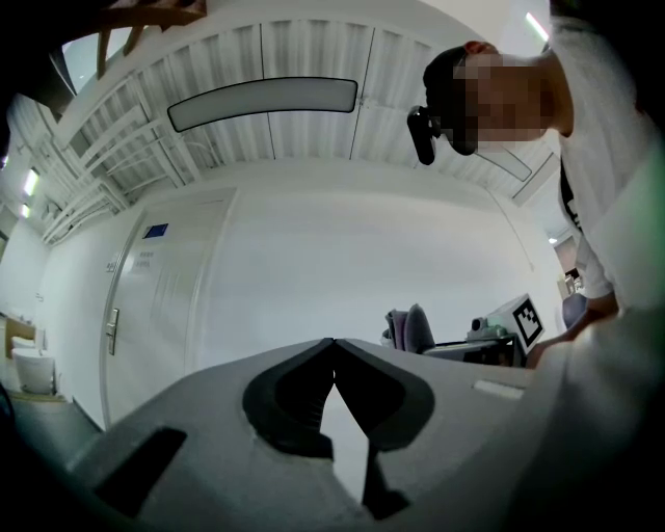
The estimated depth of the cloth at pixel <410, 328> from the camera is 0.173 m.
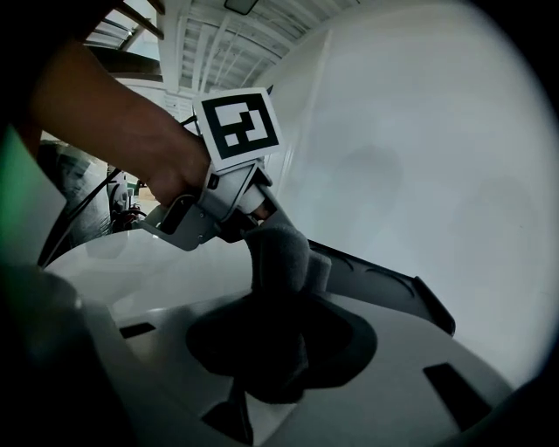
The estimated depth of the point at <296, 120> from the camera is 0.549 m.
